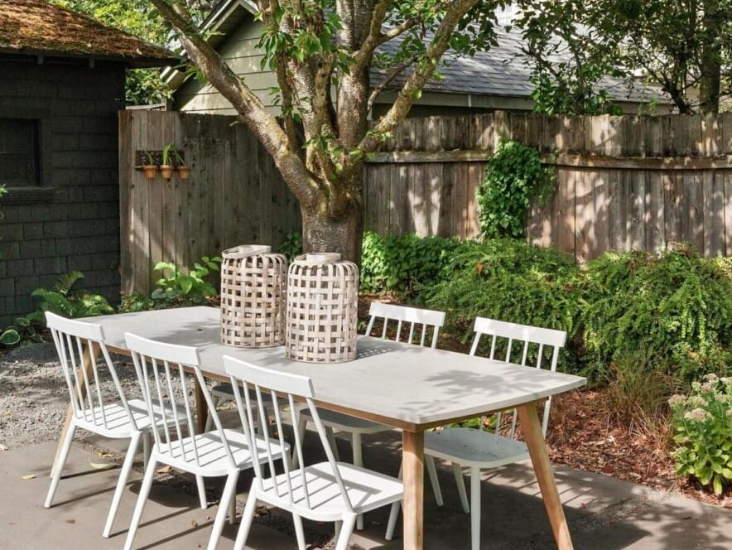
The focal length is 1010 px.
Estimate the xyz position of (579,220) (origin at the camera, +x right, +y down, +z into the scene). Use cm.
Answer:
(185, -48, 896)

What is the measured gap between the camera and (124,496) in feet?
17.0

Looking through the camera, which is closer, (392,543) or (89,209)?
(392,543)

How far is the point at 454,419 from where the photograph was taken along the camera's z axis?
3784 mm

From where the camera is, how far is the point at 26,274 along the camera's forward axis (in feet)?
28.8

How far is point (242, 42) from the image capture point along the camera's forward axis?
12.3 metres

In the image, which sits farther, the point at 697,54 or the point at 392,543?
the point at 697,54

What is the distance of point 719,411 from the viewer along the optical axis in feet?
17.7

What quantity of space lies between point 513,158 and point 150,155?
3.37 meters

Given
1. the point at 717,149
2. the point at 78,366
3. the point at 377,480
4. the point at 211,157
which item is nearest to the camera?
the point at 377,480

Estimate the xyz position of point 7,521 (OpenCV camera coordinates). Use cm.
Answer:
(-172, 118, 482)

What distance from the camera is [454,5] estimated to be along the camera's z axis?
19.3 feet

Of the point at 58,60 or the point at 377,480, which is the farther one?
the point at 58,60

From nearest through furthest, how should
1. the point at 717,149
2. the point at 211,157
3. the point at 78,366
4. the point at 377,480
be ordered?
the point at 377,480
the point at 78,366
the point at 717,149
the point at 211,157

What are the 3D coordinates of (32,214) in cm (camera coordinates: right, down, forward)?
(-297, -54, 877)

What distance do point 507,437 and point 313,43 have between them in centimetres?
241

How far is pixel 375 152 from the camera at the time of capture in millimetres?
10466

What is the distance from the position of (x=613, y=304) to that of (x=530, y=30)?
3.06 m

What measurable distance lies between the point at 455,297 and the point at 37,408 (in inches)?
122

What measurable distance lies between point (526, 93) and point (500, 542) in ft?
29.4

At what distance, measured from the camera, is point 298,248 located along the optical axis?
10.6m

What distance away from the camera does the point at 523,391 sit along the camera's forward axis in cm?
410

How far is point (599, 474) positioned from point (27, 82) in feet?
19.3
